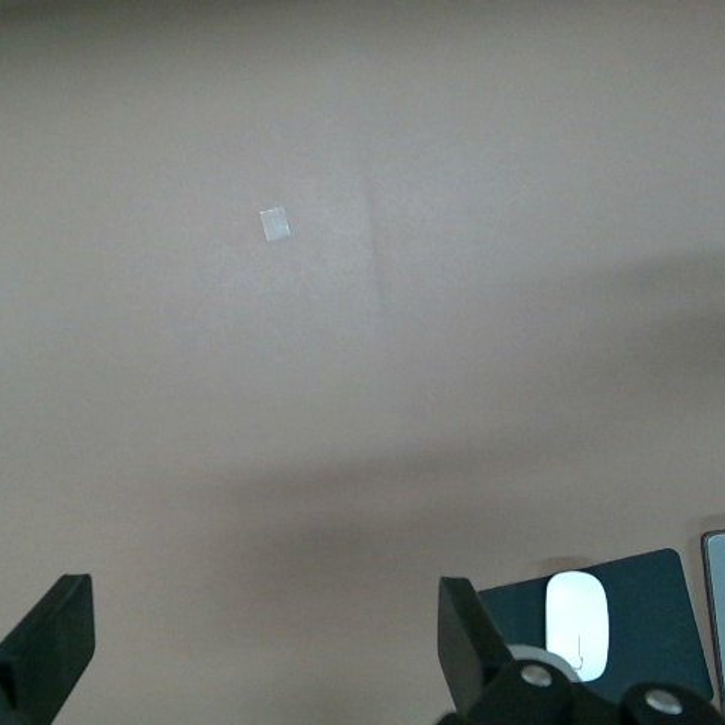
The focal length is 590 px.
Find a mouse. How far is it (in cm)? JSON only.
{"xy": [579, 620], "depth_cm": 55.9}
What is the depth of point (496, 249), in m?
0.560
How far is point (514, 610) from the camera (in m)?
0.581
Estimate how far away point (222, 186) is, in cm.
57.8
